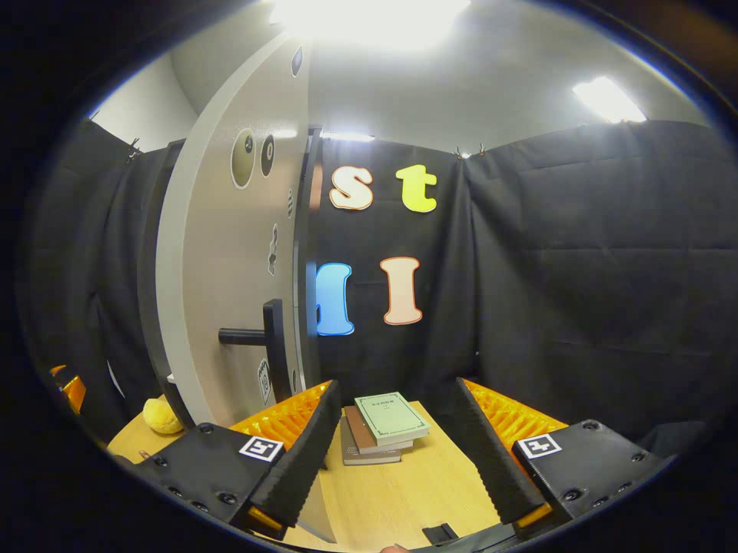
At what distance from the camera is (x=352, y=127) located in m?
1.023

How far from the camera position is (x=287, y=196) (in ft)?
1.077

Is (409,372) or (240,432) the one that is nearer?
(240,432)

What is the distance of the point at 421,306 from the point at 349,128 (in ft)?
3.394

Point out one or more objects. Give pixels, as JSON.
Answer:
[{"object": "door", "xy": [231, 285]}]

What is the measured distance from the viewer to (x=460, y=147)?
3.585ft

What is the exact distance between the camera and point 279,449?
64 millimetres

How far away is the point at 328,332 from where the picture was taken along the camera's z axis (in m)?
0.793

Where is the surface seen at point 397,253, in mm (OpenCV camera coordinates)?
(108, -97, 913)

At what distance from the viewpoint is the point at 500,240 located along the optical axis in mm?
826

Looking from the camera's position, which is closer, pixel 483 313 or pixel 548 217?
pixel 548 217

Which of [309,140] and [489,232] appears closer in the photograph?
[309,140]

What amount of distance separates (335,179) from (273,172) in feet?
2.361

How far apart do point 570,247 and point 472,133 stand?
100.1 centimetres

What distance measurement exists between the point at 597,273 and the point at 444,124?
1.179 metres

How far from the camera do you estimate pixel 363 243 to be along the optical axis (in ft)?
2.896

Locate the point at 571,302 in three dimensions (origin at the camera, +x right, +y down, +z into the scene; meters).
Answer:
(0.624, 0.091, 0.562)

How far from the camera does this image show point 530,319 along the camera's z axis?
2.240 ft
